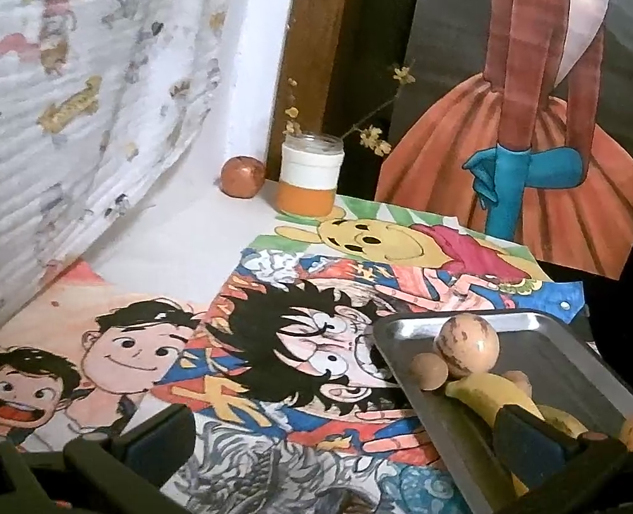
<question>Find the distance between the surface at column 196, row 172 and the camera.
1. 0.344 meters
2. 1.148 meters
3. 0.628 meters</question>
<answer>3</answer>
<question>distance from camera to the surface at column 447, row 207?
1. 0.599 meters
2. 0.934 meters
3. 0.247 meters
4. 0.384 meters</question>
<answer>2</answer>
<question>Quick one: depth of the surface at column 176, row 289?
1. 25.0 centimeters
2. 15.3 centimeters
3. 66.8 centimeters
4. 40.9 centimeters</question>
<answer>4</answer>
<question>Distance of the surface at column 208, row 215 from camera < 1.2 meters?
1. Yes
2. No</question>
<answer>1</answer>
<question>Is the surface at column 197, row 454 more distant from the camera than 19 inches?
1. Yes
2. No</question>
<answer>2</answer>
